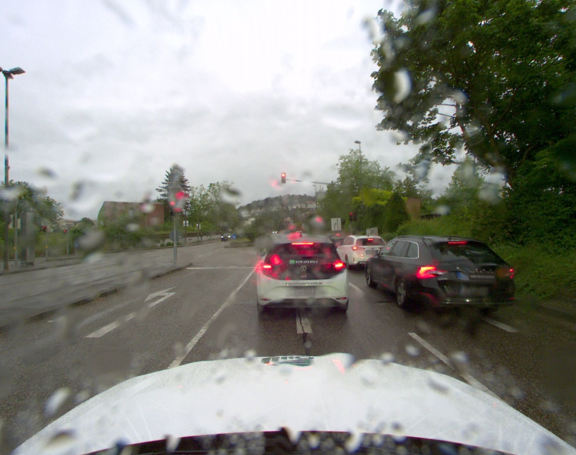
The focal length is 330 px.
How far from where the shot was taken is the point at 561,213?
8592 millimetres

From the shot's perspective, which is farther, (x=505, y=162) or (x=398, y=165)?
(x=398, y=165)

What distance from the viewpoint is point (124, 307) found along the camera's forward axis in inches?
271

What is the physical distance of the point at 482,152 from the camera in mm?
11678

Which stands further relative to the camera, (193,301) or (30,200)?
(30,200)

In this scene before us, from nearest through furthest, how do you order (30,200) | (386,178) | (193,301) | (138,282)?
(193,301) < (138,282) < (386,178) < (30,200)

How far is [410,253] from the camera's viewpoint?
5808mm

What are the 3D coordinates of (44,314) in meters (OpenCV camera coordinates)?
(-4.62, 1.62, 6.04)

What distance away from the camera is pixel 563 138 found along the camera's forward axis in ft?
34.2

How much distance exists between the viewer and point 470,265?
5.49 meters

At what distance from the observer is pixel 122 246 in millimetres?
40049

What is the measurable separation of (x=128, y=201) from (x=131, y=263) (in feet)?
209

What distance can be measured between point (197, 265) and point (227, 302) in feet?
31.6

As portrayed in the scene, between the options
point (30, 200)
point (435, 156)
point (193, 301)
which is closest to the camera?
point (193, 301)

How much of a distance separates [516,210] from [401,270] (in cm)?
680

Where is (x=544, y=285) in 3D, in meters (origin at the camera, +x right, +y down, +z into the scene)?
(5.62, 1.27, 7.22)

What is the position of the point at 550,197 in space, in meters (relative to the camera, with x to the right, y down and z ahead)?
(7.04, -0.79, 8.90)

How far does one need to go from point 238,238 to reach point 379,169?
1221 inches

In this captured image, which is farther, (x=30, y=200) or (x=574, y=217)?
(x=30, y=200)

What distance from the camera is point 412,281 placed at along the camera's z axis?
19.3ft

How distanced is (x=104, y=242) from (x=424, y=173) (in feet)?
123

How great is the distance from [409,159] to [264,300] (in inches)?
507

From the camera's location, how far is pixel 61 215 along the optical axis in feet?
235
